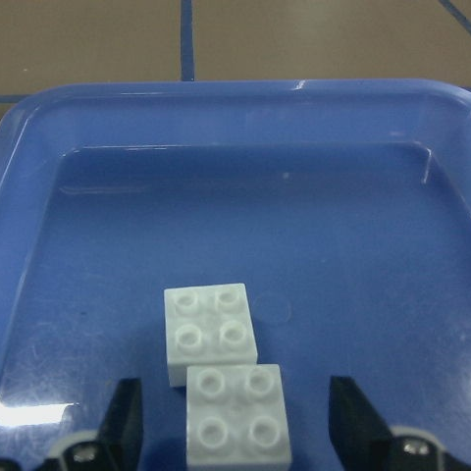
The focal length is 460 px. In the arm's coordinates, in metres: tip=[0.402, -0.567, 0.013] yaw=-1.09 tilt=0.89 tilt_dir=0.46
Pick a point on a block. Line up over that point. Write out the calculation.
Block: pixel (206, 318)
Going straight down, the gripper lands at: (234, 399)
Error right in the image ≈ -0.010 m
Error up in the image ≈ 0.026 m
Image right, in the arm's axes = (cos(yaw), sin(yaw)) = (cos(-1.09), sin(-1.09)) = (0.462, -0.887)
Image up, in the arm's axes = (-sin(yaw), cos(yaw)) = (0.887, 0.462)
Move = error right × image right + error up × image up = -0.010 × (0.462, -0.887) + 0.026 × (0.887, 0.462) = (0.018, 0.021) m
New position = tip + move = (0.402, -0.567) + (0.018, 0.021) = (0.420, -0.546) m
Distance to move = √(0.018² + 0.021²) = 0.028 m
Lined up before moving (within 0.02 m)? 0.028 ≥ 0.02, so no
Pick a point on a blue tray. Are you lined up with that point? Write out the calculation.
Blue tray: pixel (354, 198)
Going straight down, the gripper lands at: (234, 399)
Error right in the image ≈ 0.070 m
Error up in the image ≈ 0.110 m
Image right, in the arm's axes = (cos(yaw), sin(yaw)) = (cos(-1.09), sin(-1.09)) = (0.462, -0.887)
Image up, in the arm's axes = (-sin(yaw), cos(yaw)) = (0.887, 0.462)
Move = error right × image right + error up × image up = 0.070 × (0.462, -0.887) + 0.110 × (0.887, 0.462) = (0.130, -0.011) m
New position = tip + move = (0.402, -0.567) + (0.130, -0.011) = (0.532, -0.578) m
Distance to move = √(0.130² + (-0.011)²) = 0.130 m
Lined up (within 0.02 m)? 0.130 ≥ 0.02, so no
